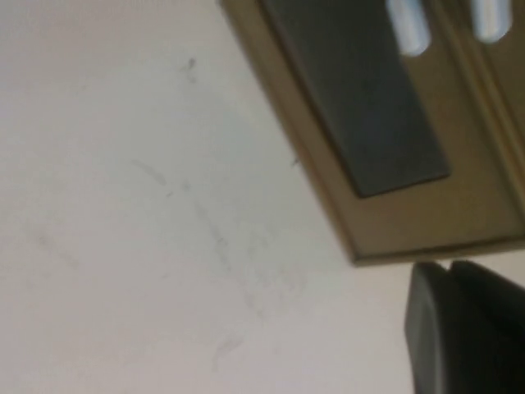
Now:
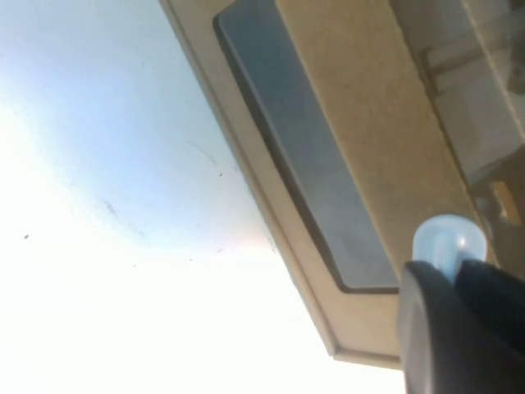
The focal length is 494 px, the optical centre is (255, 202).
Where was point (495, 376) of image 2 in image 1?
on the gripper
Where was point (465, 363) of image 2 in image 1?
on the gripper
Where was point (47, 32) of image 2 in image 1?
out of view
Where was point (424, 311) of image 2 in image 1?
on the gripper
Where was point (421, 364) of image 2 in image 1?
on the gripper
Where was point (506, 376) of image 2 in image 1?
on the gripper
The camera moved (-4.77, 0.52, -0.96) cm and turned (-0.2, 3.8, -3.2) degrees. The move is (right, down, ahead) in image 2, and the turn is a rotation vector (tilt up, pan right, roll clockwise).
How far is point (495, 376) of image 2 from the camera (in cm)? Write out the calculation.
Same point in image 1: it moves with the camera, so can't triangulate
Depth by eye ≈ 6.9 cm
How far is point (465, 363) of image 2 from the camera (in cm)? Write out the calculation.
Same point in image 1: it moves with the camera, so can't triangulate
Depth by eye ≈ 7.2 cm
